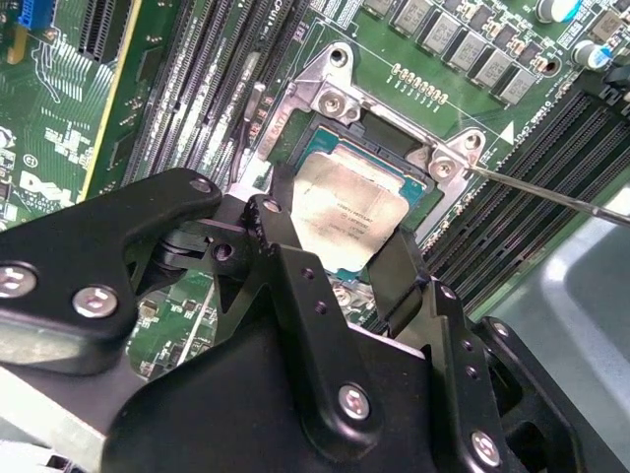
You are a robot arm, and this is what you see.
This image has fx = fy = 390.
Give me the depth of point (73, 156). 14.5 cm
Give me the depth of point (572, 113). 13.2 cm
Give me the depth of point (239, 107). 13.4 cm
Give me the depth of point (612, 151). 14.0 cm
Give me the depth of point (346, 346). 7.5 cm
